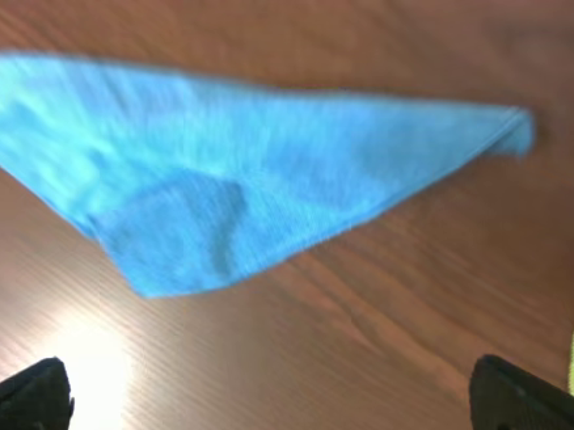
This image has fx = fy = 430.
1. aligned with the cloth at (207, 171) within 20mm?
no
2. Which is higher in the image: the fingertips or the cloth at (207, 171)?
In the image, the cloth at (207, 171) appears higher than the fingertips.
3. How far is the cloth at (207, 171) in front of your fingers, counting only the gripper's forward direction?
Looks like 232mm.
